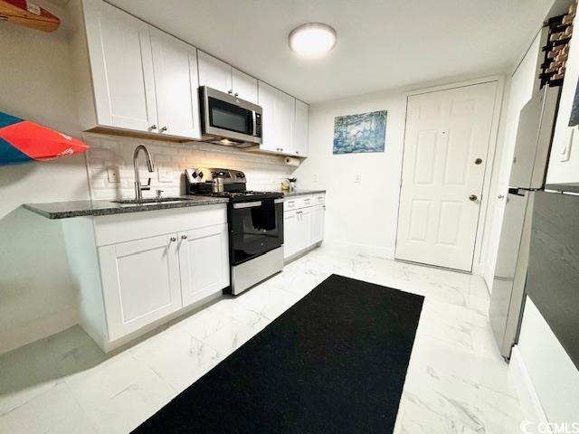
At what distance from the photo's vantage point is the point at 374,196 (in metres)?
3.31

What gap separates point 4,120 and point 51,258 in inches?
35.7

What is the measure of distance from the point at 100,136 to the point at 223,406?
2.02 m

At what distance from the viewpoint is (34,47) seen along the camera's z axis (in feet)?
4.92

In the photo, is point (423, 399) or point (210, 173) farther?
point (210, 173)

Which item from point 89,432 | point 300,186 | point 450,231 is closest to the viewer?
point 89,432

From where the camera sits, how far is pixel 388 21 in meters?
1.69

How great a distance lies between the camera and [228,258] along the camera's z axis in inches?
82.7

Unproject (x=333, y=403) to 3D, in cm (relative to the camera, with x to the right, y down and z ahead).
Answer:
(22, 93, 116)

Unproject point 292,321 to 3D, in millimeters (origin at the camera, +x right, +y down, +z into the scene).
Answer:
(25, 818, 1821)

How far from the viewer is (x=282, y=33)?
72.3 inches

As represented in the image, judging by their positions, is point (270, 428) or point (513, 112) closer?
point (270, 428)

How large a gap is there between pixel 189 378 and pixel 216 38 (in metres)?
2.44

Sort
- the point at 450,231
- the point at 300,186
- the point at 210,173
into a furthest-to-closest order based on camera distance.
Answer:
1. the point at 300,186
2. the point at 450,231
3. the point at 210,173

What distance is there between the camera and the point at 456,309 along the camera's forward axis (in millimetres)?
2006

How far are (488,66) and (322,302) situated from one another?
2.87 meters

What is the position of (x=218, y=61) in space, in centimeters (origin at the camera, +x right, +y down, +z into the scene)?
(-67, -147, 220)

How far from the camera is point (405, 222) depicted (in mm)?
3119

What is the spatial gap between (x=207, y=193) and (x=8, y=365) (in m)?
1.70

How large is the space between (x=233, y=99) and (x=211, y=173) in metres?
0.75

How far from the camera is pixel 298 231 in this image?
3.06 m

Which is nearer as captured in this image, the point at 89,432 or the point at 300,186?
the point at 89,432

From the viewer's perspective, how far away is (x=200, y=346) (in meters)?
1.55
